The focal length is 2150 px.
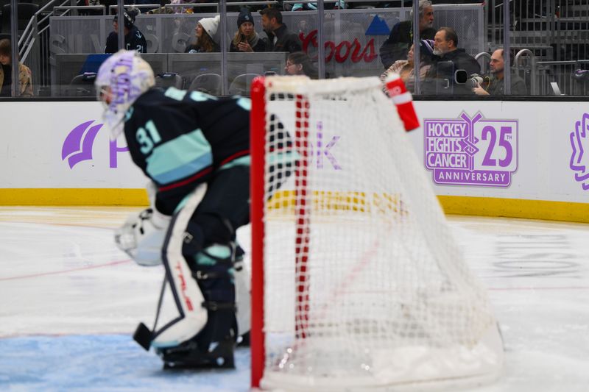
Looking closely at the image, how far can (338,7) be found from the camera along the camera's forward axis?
17859 mm

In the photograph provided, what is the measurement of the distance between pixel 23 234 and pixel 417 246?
314 inches

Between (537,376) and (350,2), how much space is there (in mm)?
10999

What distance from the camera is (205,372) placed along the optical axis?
712cm

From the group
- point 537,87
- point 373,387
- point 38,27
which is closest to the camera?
point 373,387

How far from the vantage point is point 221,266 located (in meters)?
6.94

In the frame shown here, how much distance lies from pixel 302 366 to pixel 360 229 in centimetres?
63

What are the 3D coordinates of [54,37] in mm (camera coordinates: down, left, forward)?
(-1414, 2148, 19172)

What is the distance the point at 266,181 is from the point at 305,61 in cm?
1128

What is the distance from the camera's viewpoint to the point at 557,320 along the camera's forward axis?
29.4ft

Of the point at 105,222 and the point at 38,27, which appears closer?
the point at 105,222

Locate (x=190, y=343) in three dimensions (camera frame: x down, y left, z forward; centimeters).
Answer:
(49, 34, 707)

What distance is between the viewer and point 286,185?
748 cm

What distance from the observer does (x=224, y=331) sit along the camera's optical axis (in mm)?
7051

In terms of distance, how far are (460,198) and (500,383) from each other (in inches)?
385

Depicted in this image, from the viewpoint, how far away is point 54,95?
61.3ft

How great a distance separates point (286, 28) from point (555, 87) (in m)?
3.17

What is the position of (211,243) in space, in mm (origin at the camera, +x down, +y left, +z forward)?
(152, 268, 6934)

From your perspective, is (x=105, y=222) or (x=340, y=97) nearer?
(x=340, y=97)

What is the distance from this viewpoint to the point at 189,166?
6.80 metres

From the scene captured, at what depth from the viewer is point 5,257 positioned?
12.9 meters

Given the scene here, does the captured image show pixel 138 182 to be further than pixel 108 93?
Yes

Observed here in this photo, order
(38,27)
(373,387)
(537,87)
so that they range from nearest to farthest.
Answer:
(373,387), (537,87), (38,27)
